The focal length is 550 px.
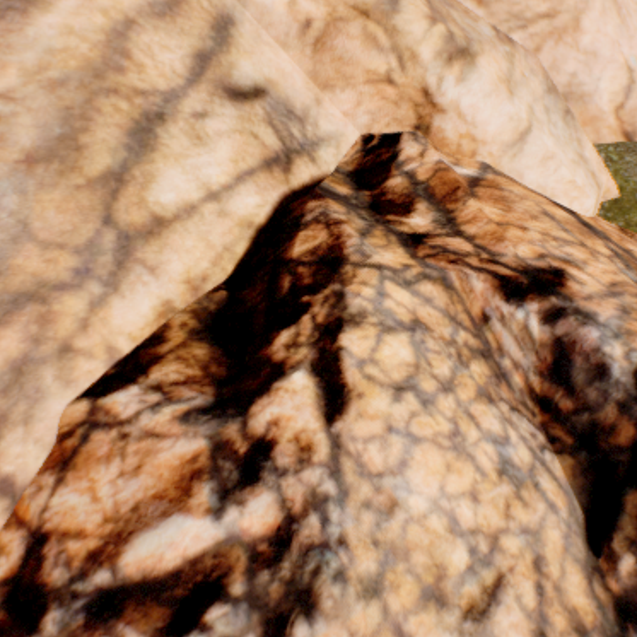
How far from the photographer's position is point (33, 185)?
3.79m

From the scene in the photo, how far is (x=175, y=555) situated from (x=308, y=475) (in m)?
0.73

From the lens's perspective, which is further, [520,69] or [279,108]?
[520,69]

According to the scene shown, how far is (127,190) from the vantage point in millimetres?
4111

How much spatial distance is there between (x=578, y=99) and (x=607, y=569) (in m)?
6.56

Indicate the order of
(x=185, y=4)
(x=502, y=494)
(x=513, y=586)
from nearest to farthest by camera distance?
(x=513, y=586) < (x=502, y=494) < (x=185, y=4)

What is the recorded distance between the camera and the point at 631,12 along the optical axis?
733cm

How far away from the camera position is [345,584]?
108 inches

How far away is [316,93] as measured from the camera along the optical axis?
566 cm

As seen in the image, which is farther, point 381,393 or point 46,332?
point 46,332

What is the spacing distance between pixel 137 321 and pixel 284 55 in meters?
3.28

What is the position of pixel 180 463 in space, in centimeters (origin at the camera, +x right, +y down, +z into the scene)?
(-73, 76, 318)

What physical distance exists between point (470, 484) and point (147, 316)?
96.0 inches

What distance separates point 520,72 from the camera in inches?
238

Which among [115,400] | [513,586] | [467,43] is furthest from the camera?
[467,43]

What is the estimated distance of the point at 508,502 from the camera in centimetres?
329

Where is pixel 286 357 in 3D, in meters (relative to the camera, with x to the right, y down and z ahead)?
(-0.19, 0.22, 3.48)

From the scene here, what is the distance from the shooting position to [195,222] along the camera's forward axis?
4424 mm

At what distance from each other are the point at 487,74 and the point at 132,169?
3.76 m

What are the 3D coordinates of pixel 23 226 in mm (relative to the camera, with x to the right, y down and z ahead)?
(-1912, -631, 3710)

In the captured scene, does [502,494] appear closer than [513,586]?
No

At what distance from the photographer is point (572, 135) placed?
665cm

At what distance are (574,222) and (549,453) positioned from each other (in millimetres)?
2652
